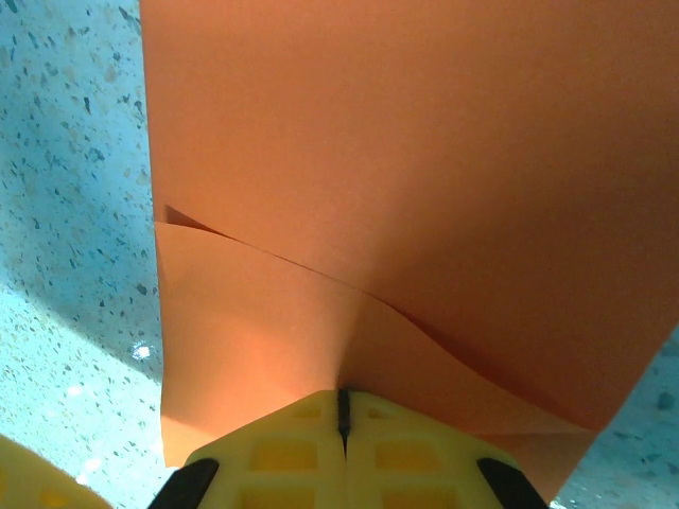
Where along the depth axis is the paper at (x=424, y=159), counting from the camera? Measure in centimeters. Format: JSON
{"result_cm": 6.5}
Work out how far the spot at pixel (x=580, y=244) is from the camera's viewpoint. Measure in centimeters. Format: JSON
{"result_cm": 5.9}
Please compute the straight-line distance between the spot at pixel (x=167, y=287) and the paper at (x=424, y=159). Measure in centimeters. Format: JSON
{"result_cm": 7.5}
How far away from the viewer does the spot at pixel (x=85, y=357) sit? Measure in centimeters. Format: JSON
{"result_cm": 14.5}
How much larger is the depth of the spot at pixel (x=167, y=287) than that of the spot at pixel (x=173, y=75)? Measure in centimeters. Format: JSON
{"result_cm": 2.4}
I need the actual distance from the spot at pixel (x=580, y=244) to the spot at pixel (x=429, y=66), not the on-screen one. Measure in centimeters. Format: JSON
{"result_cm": 3.4}
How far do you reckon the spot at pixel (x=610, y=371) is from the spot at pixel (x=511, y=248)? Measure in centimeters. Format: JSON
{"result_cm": 2.5}
